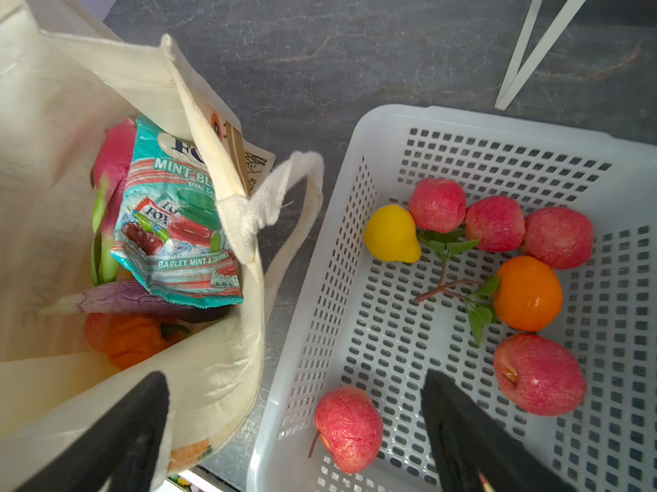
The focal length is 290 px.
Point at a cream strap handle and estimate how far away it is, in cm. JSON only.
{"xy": [244, 215], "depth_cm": 14.9}
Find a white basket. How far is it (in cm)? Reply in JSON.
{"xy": [369, 340], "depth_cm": 31.7}
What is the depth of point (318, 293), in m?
0.25
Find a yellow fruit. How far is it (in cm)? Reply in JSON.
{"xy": [390, 237], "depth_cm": 29.9}
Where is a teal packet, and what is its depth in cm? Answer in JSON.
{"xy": [172, 246], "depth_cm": 23.2}
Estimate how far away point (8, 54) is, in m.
0.21
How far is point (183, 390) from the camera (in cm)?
17.4
